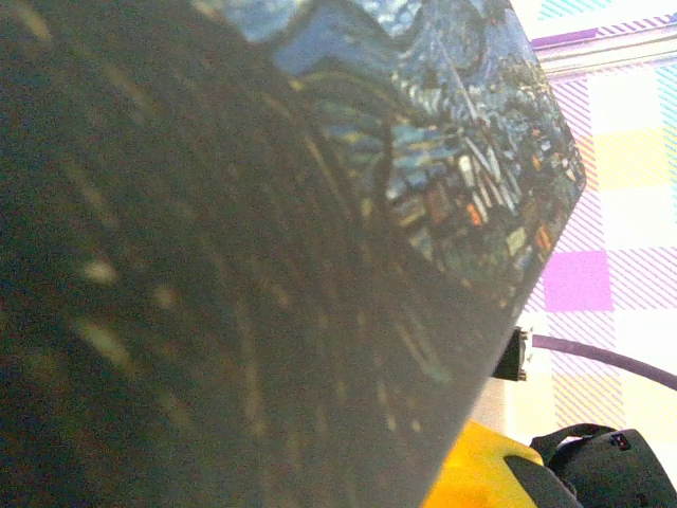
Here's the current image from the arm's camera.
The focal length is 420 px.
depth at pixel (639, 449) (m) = 0.205
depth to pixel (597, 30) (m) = 0.588
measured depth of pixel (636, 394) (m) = 0.562
